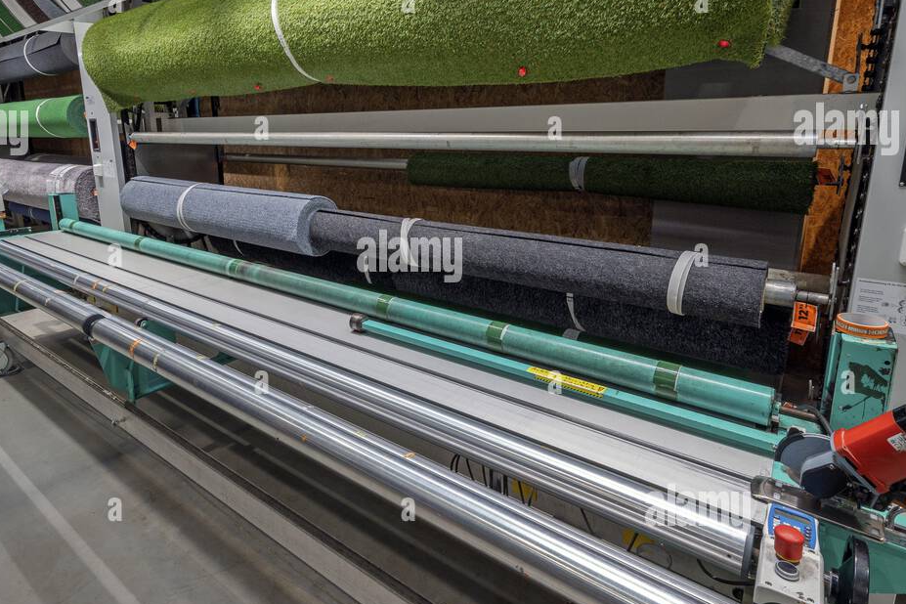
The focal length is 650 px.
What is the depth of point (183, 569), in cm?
324.7
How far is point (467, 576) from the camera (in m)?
3.249
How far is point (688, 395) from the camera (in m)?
2.290
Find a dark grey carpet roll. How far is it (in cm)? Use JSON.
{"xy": [567, 265], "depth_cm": 265.4}
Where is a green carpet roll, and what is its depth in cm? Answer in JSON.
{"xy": [630, 175], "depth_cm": 296.0}
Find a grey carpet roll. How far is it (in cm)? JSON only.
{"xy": [556, 310], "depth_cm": 288.5}
